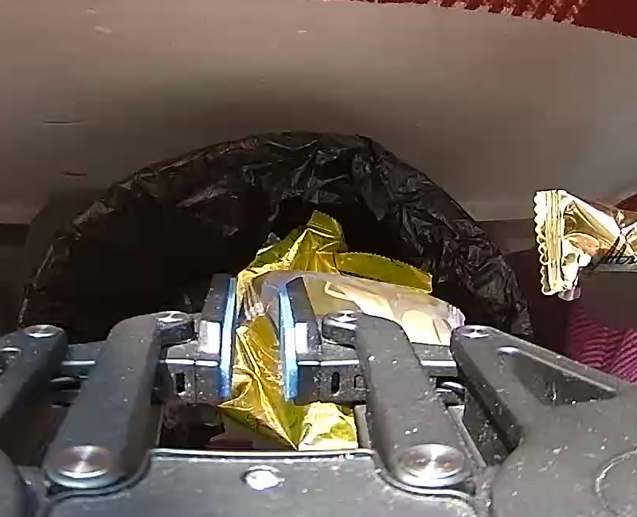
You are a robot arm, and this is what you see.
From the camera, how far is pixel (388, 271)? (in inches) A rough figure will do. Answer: 14 in
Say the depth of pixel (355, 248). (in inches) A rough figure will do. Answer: 15 in
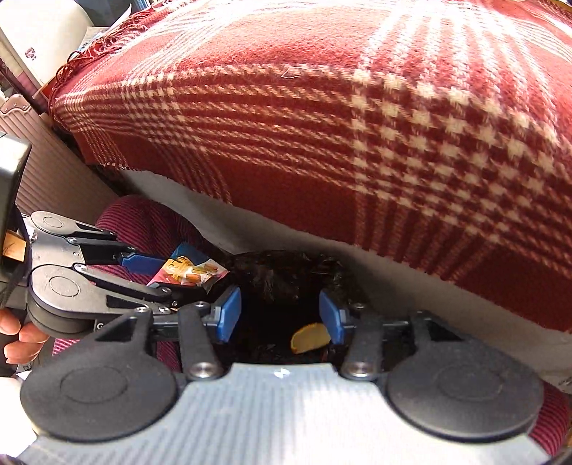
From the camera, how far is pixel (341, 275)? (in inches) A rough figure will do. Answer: 12 in
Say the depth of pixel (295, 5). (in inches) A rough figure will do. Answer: 6 in
